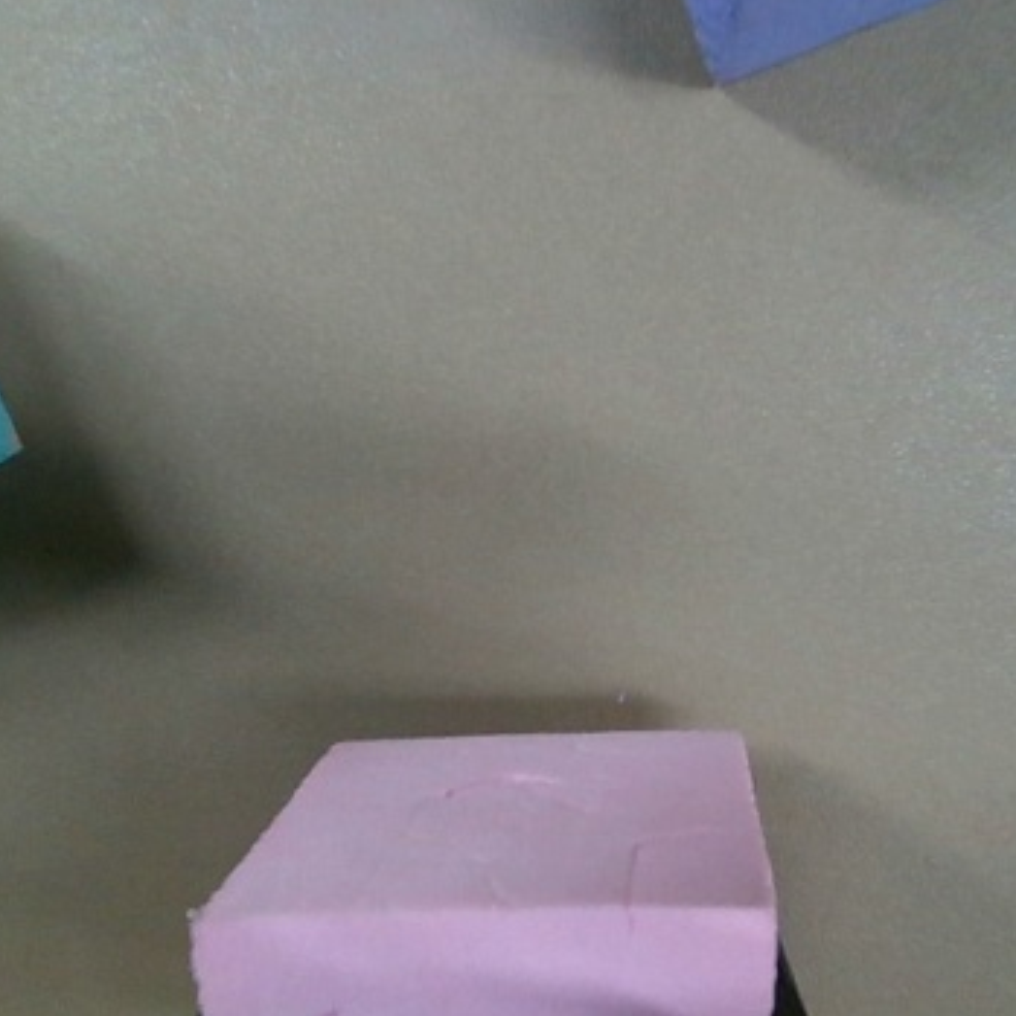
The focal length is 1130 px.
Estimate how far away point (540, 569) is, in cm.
19.6
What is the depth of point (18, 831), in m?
0.207
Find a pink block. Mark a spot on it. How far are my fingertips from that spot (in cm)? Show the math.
Where the fingertips would meet: pixel (517, 970), depth ≈ 16.4 cm
Pink block: pixel (484, 962), depth ≈ 11.6 cm
Ahead = object depth - fingertip depth = 11.6 - 16.4 = -4.8 cm
Right of the fingertips ≈ 0.0 cm
Down from the fingertips ≈ -1.8 cm
Distance = sqrt(ahead^2 + right^2 + down^2) = sqrt((-4.8)^2 + 0.0^2 + (-1.8)^2) = 5.1 cm
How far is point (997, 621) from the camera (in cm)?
19.1
